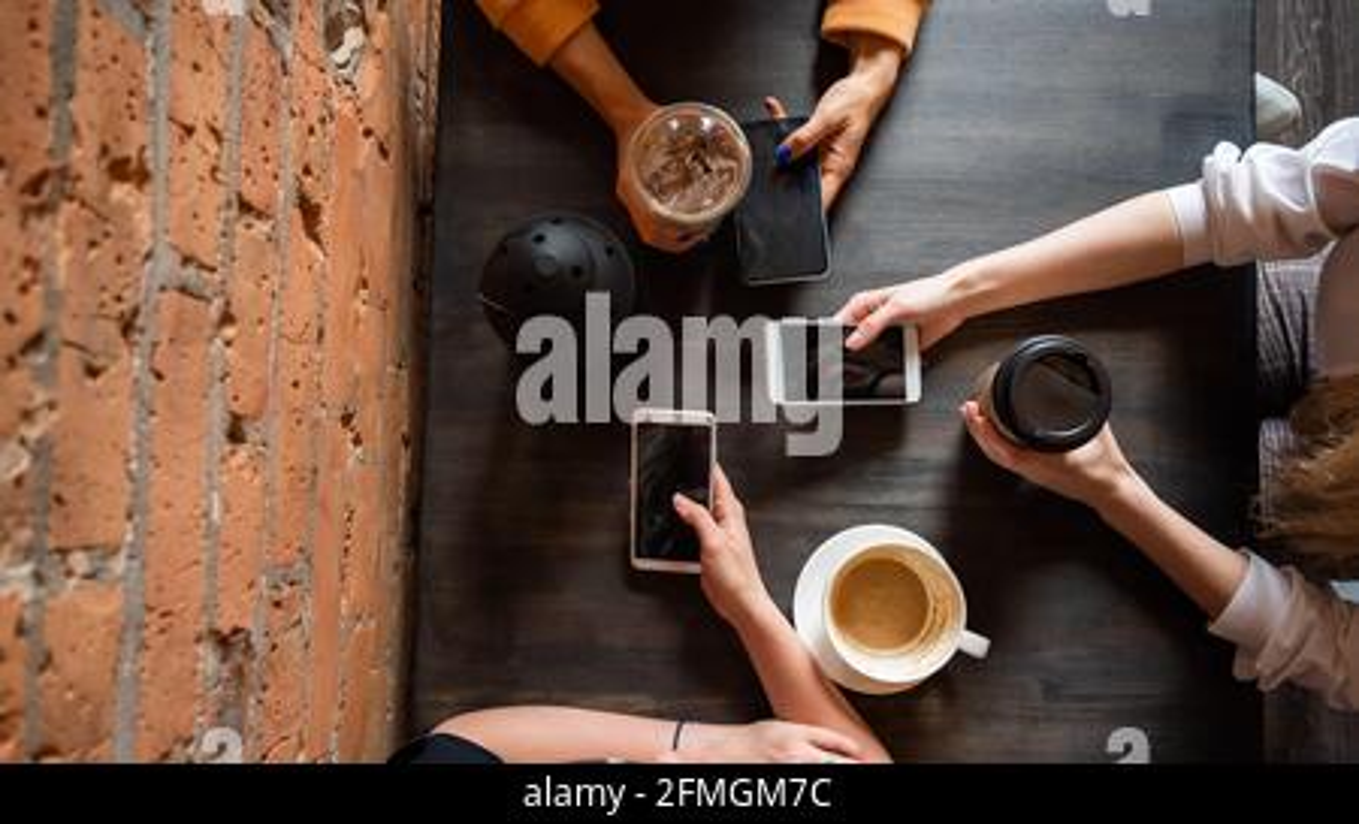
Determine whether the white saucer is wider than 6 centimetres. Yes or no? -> Yes
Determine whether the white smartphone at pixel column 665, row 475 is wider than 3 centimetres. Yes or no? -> Yes
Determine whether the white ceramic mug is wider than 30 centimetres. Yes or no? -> No
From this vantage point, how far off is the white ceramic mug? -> Roughly 114.6 centimetres
